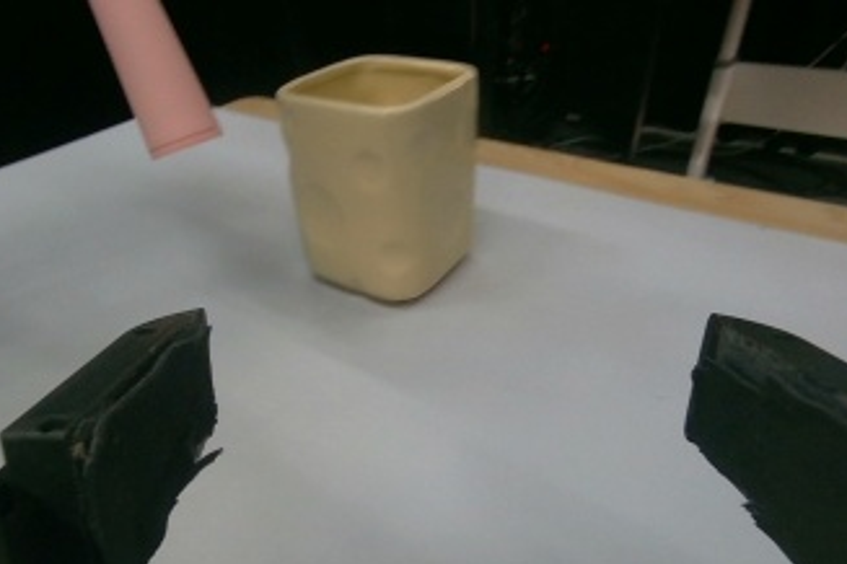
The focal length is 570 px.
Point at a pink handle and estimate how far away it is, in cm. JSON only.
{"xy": [156, 68], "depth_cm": 21.6}
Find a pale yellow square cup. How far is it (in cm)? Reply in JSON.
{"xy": [382, 174], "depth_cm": 26.2}
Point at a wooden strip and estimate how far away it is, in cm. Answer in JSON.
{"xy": [755, 197], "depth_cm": 42.9}
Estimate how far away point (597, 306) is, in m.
0.303
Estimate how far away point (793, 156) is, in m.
1.814
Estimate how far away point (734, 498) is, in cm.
20.8
